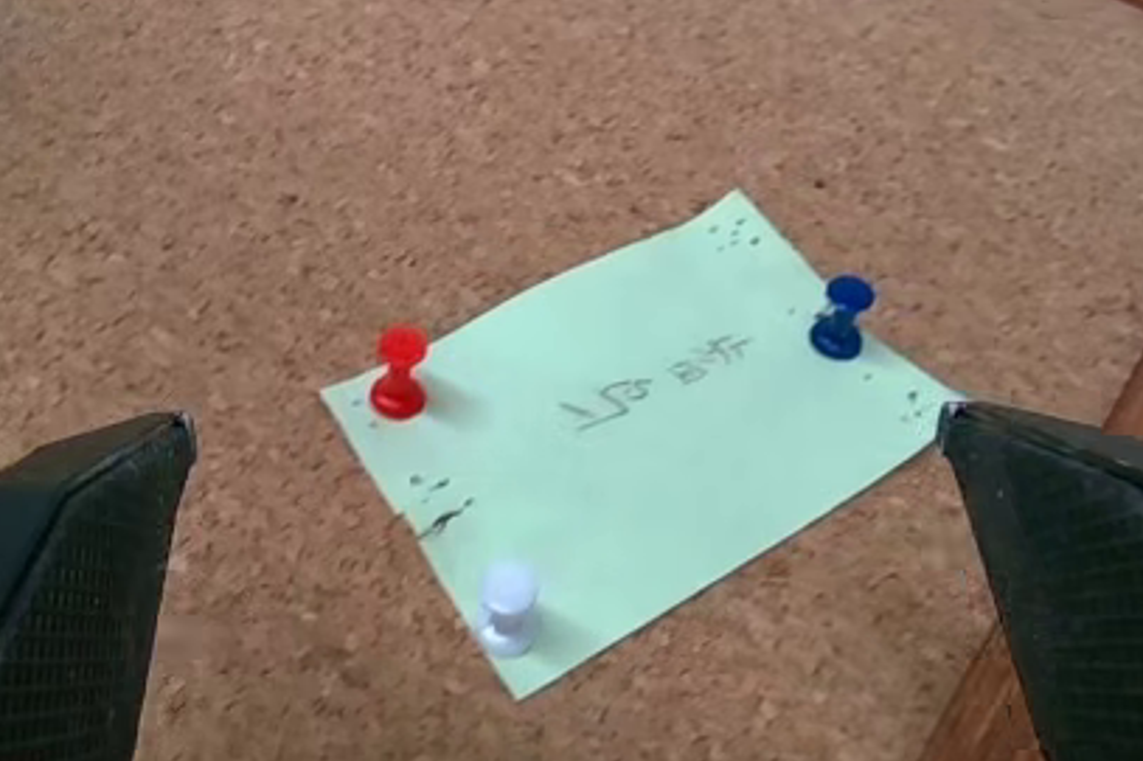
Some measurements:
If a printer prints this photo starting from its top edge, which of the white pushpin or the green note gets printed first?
the green note
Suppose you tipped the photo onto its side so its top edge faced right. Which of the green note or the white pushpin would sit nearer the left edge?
the white pushpin
